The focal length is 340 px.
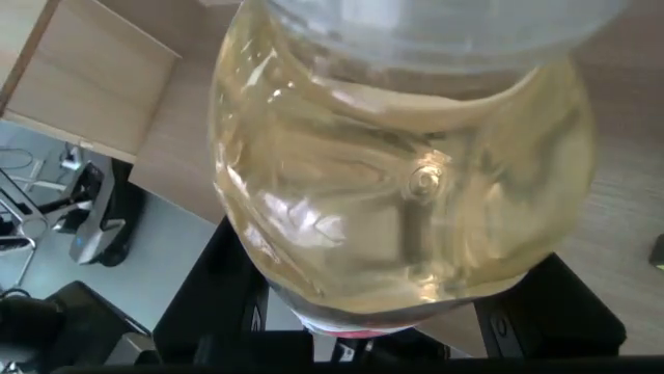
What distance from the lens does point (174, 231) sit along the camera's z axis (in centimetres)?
168.7

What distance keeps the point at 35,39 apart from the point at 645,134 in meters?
0.937

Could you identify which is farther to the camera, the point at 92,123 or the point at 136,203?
the point at 136,203

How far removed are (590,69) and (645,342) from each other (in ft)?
0.954

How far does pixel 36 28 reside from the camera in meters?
0.614

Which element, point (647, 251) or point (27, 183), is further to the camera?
point (27, 183)

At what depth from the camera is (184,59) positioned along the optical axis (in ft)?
2.723

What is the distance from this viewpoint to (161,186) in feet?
2.379

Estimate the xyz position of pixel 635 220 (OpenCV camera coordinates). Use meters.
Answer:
(0.301, 0.035, 0.331)

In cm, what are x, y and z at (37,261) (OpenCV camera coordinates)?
(-196.6, 50.9, 225.5)

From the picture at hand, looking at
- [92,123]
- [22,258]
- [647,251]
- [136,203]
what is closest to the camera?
[647,251]

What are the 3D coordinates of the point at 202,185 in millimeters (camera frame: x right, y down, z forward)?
(-248, 0, 658)

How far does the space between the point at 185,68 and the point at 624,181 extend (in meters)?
0.862

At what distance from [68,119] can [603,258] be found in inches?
36.53

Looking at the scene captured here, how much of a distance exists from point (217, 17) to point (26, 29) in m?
0.372

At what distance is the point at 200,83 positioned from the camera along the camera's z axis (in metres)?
0.770

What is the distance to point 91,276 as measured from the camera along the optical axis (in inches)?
74.70

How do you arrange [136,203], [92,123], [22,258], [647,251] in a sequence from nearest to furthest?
[647,251] → [92,123] → [136,203] → [22,258]

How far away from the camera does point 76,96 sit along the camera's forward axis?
0.703 m

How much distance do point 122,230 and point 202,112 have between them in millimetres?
1348

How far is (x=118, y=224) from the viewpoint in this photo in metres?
1.720

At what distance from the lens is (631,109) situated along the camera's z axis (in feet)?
1.181
